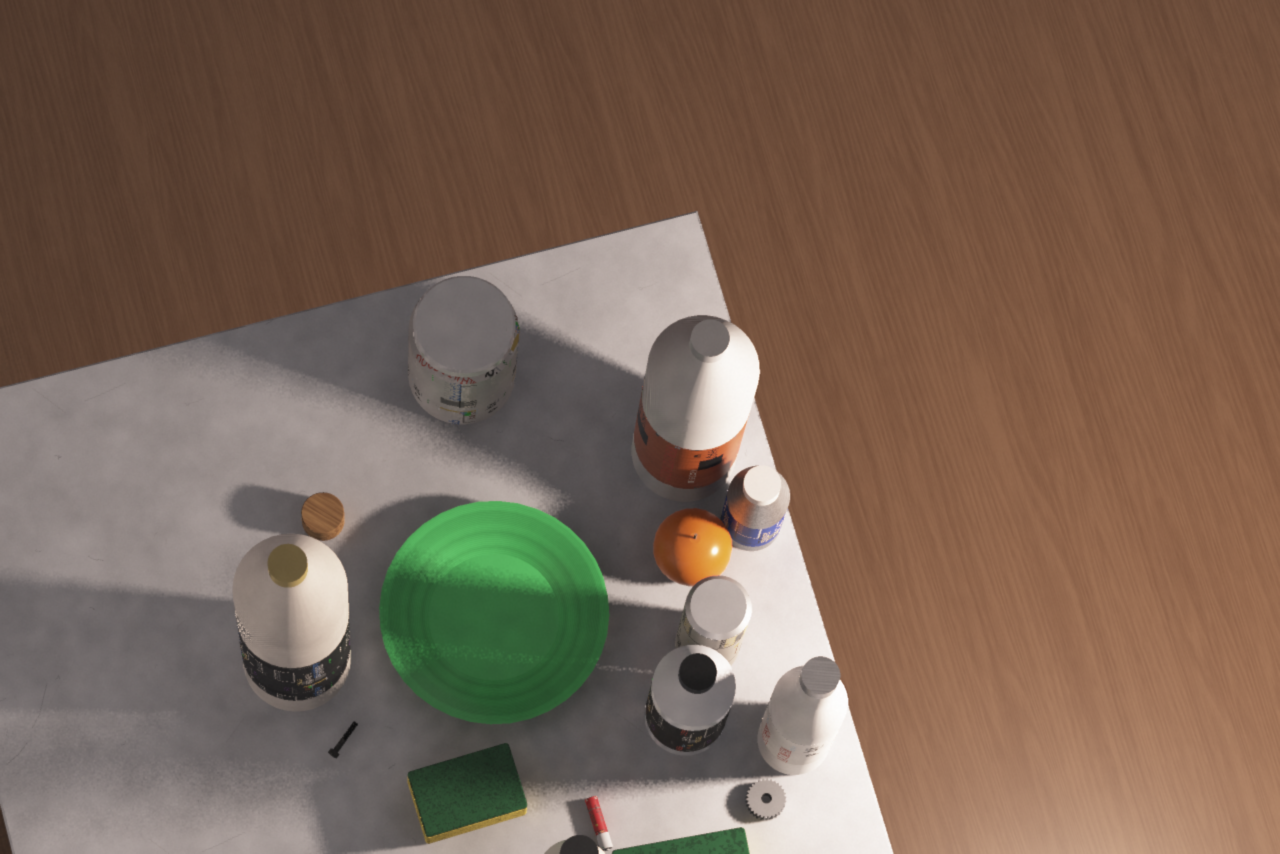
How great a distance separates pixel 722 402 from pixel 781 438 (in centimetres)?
91.9

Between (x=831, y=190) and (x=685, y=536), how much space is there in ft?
2.963

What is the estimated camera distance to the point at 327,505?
11.442 feet

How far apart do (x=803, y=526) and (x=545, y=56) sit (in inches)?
21.80

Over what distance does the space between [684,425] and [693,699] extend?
0.711ft

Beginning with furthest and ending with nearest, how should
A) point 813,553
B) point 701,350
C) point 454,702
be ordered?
point 813,553, point 454,702, point 701,350

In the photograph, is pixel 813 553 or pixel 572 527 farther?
pixel 813 553

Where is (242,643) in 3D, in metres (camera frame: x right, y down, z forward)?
(-0.312, 0.170, 3.337)

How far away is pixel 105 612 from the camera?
3.476 meters

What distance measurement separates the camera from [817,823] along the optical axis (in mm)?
3459

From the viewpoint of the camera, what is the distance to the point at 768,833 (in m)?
3.455

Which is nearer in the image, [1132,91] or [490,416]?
[490,416]

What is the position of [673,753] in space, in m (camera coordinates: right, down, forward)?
(0.027, 0.267, 3.468)

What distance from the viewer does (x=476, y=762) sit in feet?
11.227

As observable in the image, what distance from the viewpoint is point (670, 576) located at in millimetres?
3476

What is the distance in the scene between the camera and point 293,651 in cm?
326.1

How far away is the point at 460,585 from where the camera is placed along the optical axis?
3.495 meters
